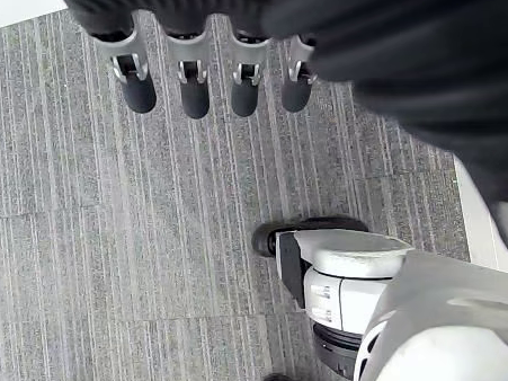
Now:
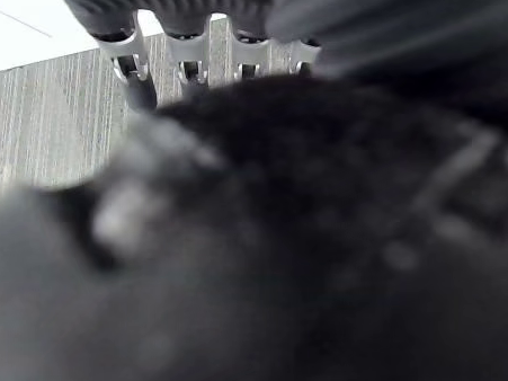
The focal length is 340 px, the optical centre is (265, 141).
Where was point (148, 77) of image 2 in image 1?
on the gripper
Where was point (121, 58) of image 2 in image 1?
on the gripper
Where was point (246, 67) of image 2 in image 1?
on the gripper
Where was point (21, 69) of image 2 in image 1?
out of view
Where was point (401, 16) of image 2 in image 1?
on the gripper
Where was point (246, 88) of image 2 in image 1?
on the gripper
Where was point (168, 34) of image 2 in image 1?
on the gripper
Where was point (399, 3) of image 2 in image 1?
on the gripper
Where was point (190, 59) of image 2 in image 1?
on the gripper
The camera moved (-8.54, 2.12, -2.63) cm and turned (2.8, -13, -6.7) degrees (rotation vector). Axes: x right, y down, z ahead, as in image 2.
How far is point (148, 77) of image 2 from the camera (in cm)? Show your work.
In image 1: it moves with the camera, so can't triangulate
Estimated depth ~ 14.6 cm
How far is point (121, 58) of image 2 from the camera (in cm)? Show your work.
In image 1: it moves with the camera, so can't triangulate
Estimated depth ~ 12.8 cm
